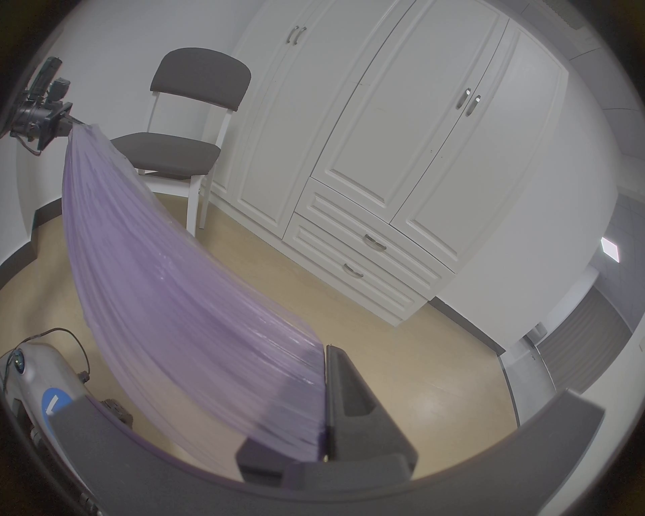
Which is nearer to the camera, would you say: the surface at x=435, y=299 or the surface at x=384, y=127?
Looks like the surface at x=384, y=127.
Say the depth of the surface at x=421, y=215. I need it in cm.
Its depth is about 63.7 centimetres.
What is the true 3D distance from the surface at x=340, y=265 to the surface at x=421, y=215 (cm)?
Around 43.4 centimetres, point to point.
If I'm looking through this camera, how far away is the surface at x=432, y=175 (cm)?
About 56.1 centimetres from the camera.
